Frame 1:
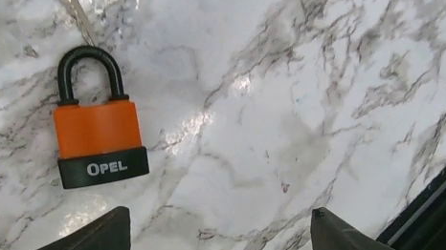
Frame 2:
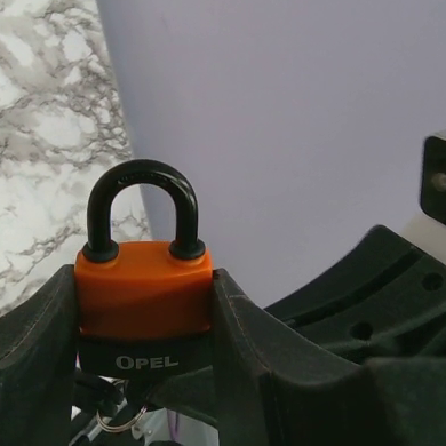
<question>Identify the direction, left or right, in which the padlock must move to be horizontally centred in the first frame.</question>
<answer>right</answer>
